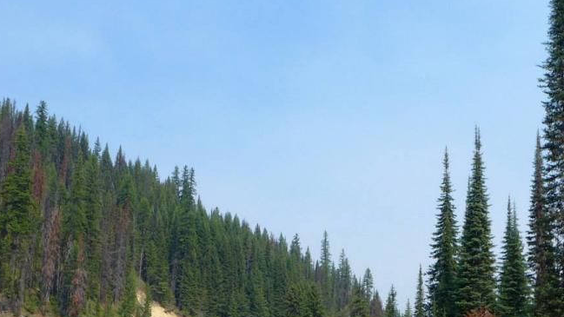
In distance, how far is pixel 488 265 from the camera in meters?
61.7

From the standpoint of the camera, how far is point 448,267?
219ft

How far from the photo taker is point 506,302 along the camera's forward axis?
185 feet

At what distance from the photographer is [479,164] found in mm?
65124

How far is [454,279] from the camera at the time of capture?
2490 inches

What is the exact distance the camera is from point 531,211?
5552 cm

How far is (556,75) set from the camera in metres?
49.2
